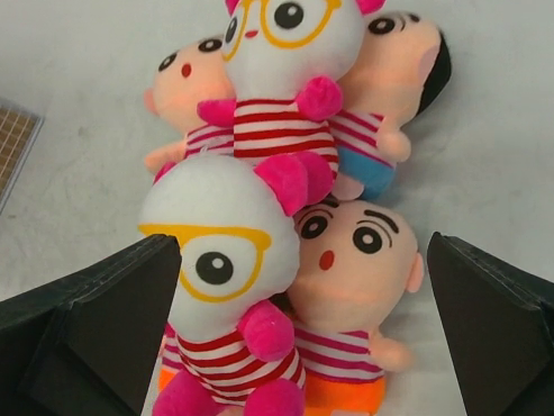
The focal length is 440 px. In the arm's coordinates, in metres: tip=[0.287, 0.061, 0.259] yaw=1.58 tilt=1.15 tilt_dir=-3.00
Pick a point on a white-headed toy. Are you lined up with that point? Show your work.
White-headed toy: at (236, 359)
Spot straight below the gripper: (367, 271)
Error right in the image ≈ -0.077 m
Error up in the image ≈ -0.055 m
Image right, in the arm's axes = (cos(yaw), sin(yaw)) = (cos(1.58), sin(1.58)) = (-0.009, 1.000)
Image up, in the arm's axes = (-sin(yaw), cos(yaw)) = (-1.000, -0.009)
Move = error right * image right + error up * image up = -0.077 * (-0.009, 1.000) + (-0.055) * (-1.000, -0.009) = (0.056, -0.077) m
Goal = tip + move = (0.287, 0.061) + (0.056, -0.077) = (0.343, -0.016) m
Length of the move = sqrt(0.056^2 + (-0.077)^2) = 0.095 m
Lined up (within 0.02 m)? 0.095 >= 0.02, so no
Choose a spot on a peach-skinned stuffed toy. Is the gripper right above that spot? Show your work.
Peach-skinned stuffed toy: at (362, 260)
Spot straight below the gripper: (367, 271)
Error right in the image ≈ -0.004 m
Error up in the image ≈ 0.007 m
Image right, in the arm's axes = (cos(yaw), sin(yaw)) = (cos(1.58), sin(1.58)) = (-0.009, 1.000)
Image up, in the arm's axes = (-sin(yaw), cos(yaw)) = (-1.000, -0.009)
Move = error right * image right + error up * image up = -0.004 * (-0.009, 1.000) + 0.007 * (-1.000, -0.009) = (-0.007, -0.004) m
Goal = tip + move = (0.287, 0.061) + (-0.007, -0.004) = (0.280, 0.057) m
Length of the move = sqrt((-0.007)^2 + (-0.004)^2) = 0.008 m
Lined up (within 0.02 m)? 0.008 < 0.02, so yes
